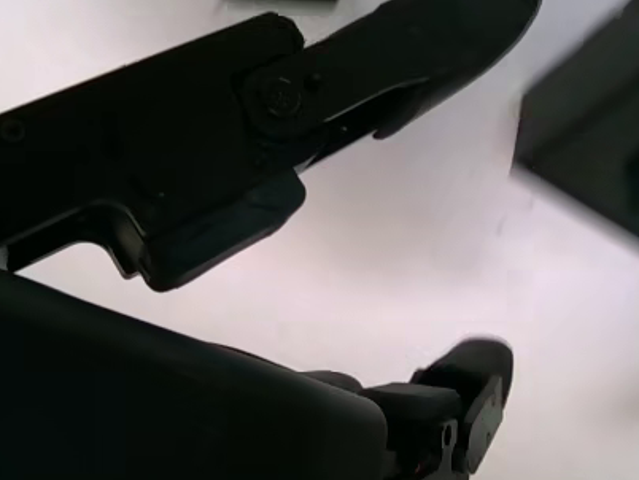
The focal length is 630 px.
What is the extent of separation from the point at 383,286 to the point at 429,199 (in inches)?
3.65

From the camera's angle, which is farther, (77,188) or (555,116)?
(555,116)

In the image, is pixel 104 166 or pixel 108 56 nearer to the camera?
pixel 104 166

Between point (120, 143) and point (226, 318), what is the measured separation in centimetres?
40.8

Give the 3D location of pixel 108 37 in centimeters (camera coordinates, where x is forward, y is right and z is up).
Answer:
(26.0, -8.6, 8.3)

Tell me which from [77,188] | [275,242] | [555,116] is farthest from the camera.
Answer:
[275,242]

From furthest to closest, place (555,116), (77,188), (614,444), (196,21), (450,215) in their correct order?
(614,444)
(450,215)
(196,21)
(555,116)
(77,188)

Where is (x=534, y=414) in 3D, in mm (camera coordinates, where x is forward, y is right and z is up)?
(463, 162, -131)

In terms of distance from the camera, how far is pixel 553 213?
0.879 ft

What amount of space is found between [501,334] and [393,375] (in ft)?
0.41

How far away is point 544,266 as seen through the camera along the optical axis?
0.30 metres

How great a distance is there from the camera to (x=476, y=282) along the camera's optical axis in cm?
33.1

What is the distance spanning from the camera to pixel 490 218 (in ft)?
0.93

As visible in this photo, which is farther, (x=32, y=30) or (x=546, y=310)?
(x=546, y=310)

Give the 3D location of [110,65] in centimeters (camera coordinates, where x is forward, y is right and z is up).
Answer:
(27.5, -9.1, 7.5)

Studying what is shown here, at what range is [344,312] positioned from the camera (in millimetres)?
407

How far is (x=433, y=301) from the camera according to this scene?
36.3cm

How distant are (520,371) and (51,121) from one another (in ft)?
1.26

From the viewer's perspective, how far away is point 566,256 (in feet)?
0.95

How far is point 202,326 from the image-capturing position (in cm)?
50.8

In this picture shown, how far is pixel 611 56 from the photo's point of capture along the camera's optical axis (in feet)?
0.58

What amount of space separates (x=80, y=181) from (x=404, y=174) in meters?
0.21

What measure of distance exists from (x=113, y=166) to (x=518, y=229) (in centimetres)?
23.8
